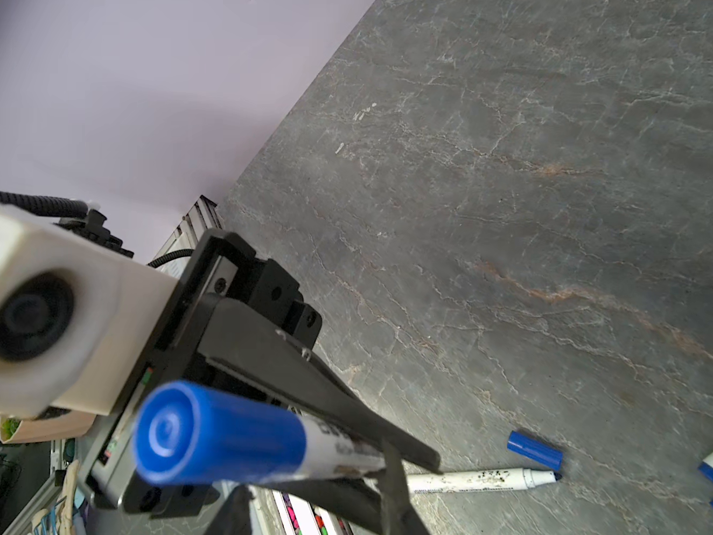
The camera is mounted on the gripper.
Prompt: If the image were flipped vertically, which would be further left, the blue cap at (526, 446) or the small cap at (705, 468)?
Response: the blue cap

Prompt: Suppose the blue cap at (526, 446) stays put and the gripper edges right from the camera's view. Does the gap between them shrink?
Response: yes

